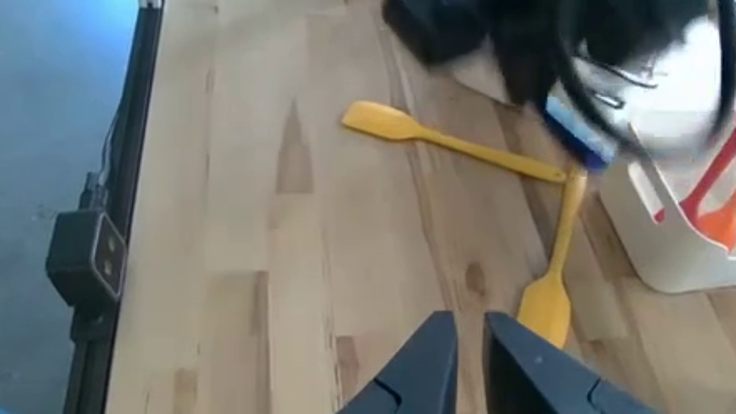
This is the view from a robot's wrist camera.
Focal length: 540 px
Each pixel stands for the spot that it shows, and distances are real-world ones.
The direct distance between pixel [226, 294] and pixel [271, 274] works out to 3.4 cm.
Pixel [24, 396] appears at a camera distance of 109.3 cm.
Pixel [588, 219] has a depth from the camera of 46.0 cm.
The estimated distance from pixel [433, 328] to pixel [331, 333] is 28.8 cm.
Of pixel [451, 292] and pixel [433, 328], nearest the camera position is pixel [433, 328].
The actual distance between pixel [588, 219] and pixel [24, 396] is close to 112.2 cm.
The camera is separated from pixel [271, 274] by 39.7 cm.
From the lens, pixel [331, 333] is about 37.2 cm away.
